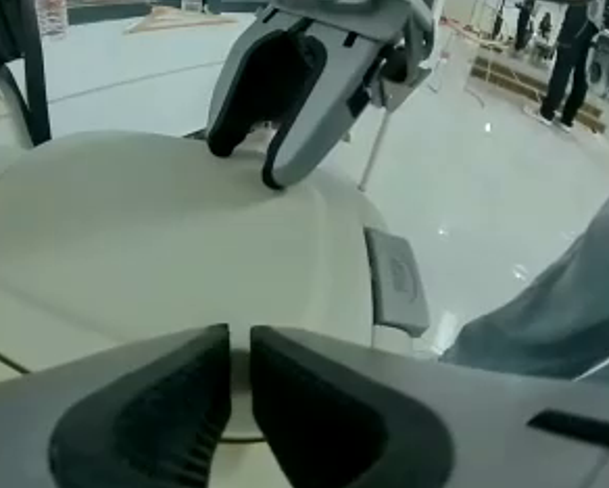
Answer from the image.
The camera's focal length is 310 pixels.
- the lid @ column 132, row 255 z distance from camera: 14 cm
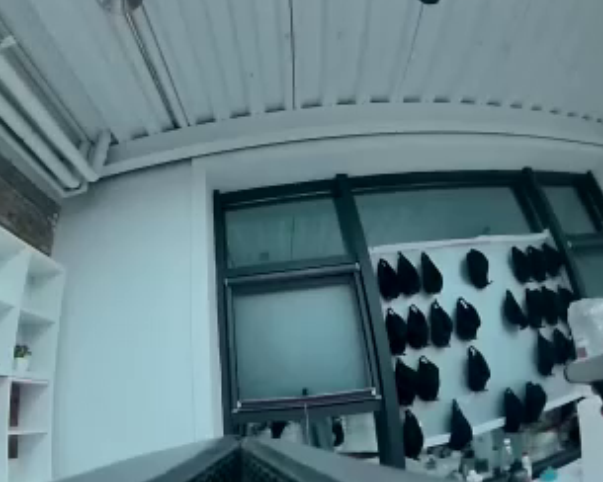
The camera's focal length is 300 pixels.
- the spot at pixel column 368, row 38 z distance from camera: 178 cm
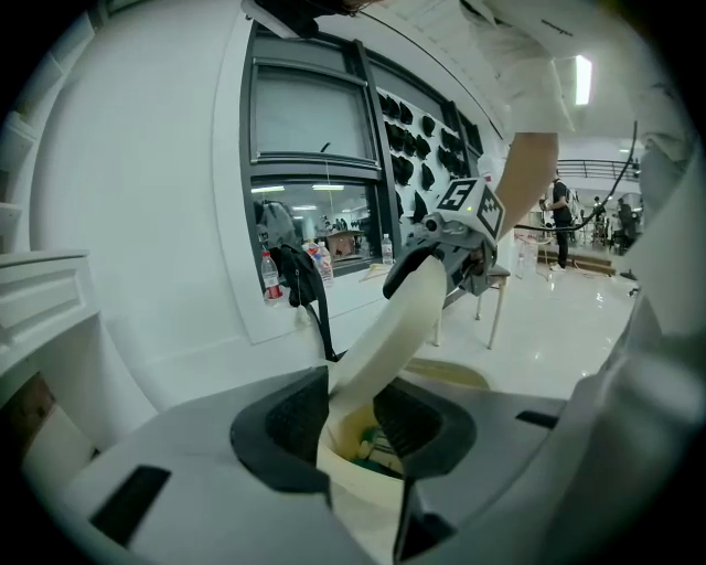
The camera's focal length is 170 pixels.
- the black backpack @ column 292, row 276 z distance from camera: 61 cm
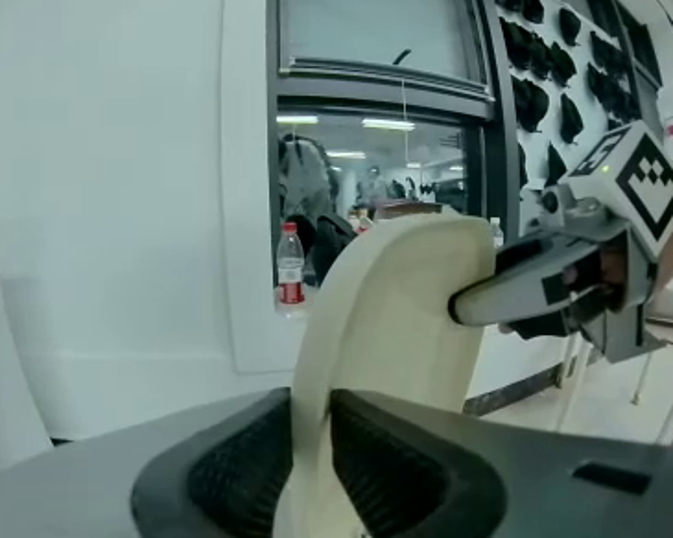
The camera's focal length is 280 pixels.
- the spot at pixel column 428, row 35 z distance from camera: 92 cm
